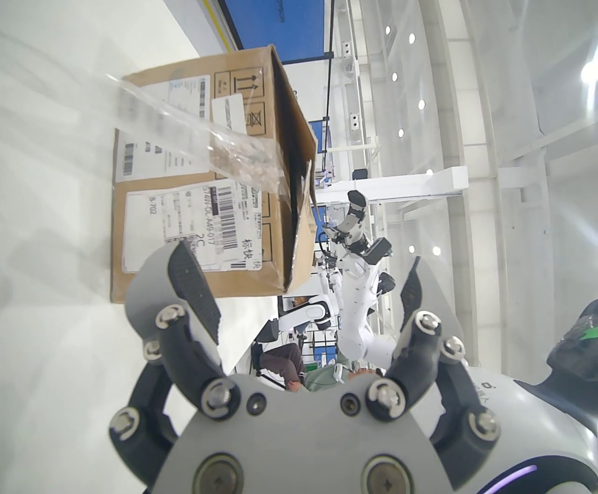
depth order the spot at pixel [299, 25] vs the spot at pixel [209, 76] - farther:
The spot at pixel [299, 25].
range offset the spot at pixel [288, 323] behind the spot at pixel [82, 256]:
2.01 m.
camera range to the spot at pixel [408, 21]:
6.31 m.
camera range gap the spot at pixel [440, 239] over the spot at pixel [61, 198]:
7.23 m.
